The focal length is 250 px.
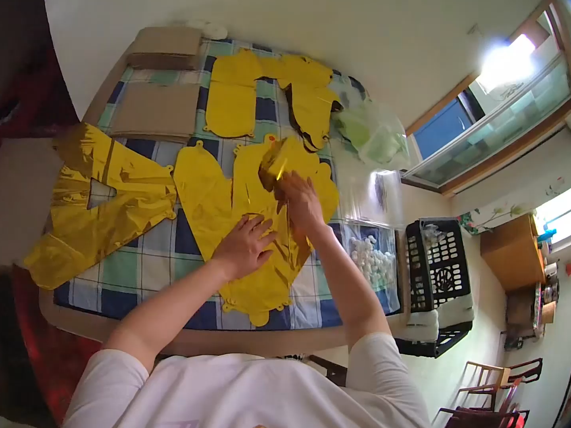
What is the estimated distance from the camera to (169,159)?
0.47 meters

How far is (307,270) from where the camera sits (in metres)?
0.52

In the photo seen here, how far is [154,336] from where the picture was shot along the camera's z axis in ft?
0.88

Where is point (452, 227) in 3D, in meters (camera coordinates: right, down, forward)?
(0.643, 0.052, 0.775)

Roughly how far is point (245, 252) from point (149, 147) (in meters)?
0.31

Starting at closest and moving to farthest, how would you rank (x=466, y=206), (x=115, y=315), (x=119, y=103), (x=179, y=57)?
(x=115, y=315), (x=119, y=103), (x=179, y=57), (x=466, y=206)

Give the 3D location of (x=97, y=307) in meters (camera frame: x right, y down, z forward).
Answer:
(-0.335, 0.176, 0.322)

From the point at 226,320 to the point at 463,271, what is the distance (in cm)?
85.8

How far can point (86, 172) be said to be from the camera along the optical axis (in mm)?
384

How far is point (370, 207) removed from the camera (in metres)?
0.65

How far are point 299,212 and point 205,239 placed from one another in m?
0.20

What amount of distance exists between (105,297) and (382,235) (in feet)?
2.23

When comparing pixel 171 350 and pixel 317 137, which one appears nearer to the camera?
pixel 171 350

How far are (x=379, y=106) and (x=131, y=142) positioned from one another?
2.141 feet

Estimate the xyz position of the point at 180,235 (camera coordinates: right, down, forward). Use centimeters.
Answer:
(-19.8, 4.2, 43.4)

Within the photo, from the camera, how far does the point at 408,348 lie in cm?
58.2

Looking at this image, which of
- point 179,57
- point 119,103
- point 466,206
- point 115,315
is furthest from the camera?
point 466,206

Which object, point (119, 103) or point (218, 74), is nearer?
point (119, 103)

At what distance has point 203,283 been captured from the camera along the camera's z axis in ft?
1.22

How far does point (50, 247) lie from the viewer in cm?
29.7

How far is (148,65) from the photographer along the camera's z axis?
510 millimetres

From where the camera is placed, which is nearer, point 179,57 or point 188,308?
point 188,308

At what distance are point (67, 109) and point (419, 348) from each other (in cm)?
164.5
